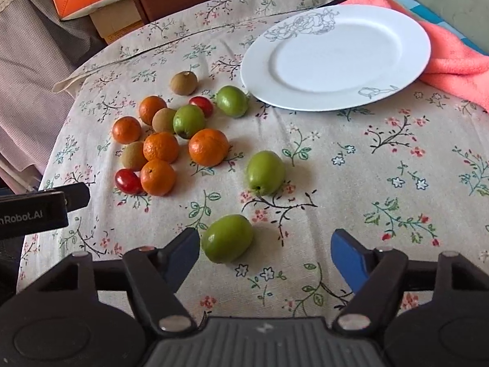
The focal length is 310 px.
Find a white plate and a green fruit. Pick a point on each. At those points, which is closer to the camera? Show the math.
White plate: pixel (332, 58), depth ~ 30.2 cm
Green fruit: pixel (226, 240), depth ~ 18.5 cm
Depths: 18.5 < 30.2
Closer to the camera: green fruit
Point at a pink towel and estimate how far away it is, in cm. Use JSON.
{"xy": [457, 69], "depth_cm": 23.5}
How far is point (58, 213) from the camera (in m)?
0.140
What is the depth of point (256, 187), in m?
0.213
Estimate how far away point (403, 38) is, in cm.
27.8
